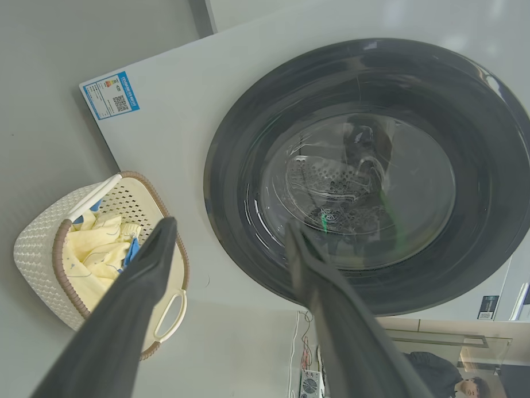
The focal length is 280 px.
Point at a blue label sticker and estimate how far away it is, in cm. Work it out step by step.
Pixel: (108, 92)
Opposite edges: (104, 78), (117, 114)
Size in the image = sqrt((117 - 104)**2 + (114 - 78)**2) = 38 px
Actual size ~ 6.4 cm
Depth = focal length * actual size / size in the image = 280 * 6.4 / 38 = 47.2 cm
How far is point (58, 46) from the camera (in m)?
0.516
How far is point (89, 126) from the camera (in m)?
0.560
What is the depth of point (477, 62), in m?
0.318
